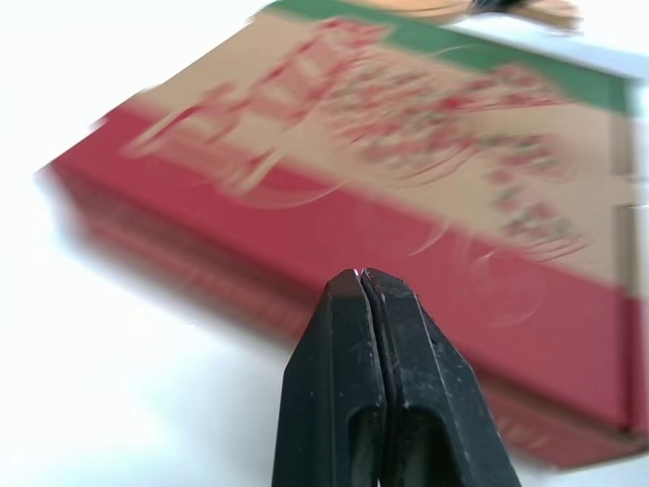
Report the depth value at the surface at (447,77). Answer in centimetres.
It's roughly 20.8 cm from the lens.
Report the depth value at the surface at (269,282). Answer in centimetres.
It's roughly 12.9 cm from the lens.
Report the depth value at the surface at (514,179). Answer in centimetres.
It's roughly 16.0 cm from the lens.
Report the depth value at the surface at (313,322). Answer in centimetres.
It's roughly 7.7 cm from the lens.
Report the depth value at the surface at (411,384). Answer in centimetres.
It's roughly 5.9 cm from the lens.
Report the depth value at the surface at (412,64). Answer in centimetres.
It's roughly 21.3 cm from the lens.
